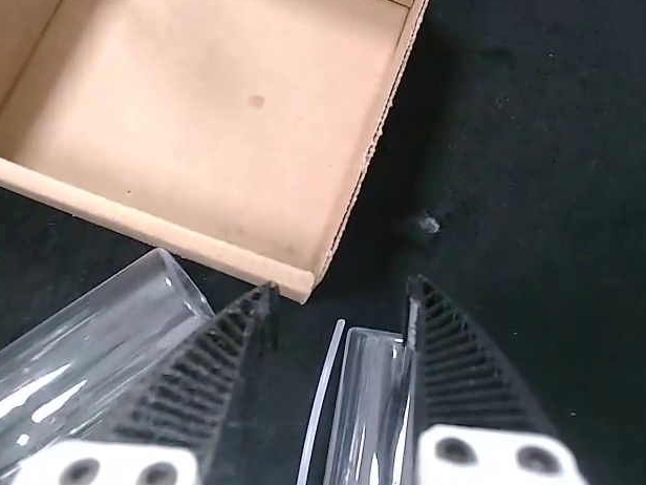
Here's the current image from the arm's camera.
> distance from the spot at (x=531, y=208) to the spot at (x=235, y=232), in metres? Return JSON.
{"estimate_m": 0.129}
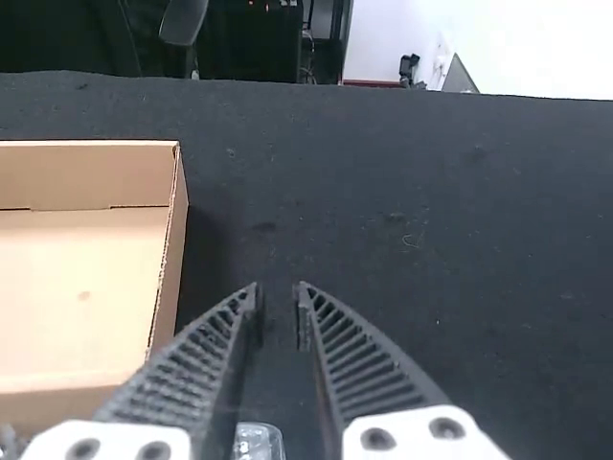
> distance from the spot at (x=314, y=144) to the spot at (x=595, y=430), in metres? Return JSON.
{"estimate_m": 0.243}
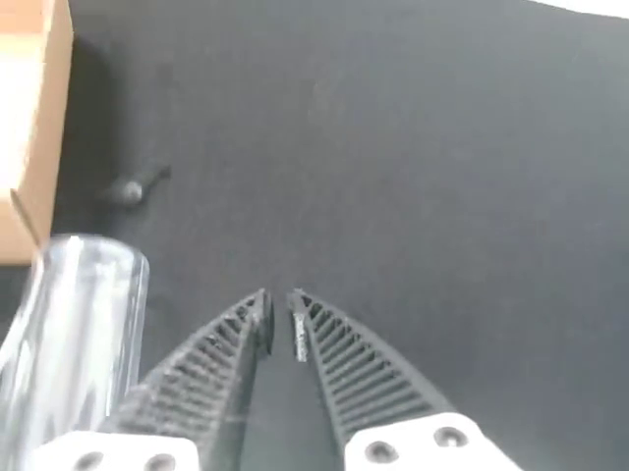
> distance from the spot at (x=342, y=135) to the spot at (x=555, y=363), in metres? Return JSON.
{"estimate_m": 0.174}
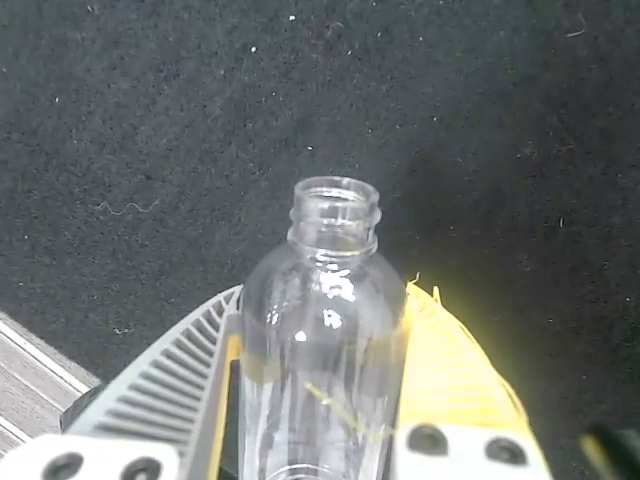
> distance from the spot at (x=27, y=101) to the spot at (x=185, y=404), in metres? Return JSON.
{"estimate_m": 0.143}
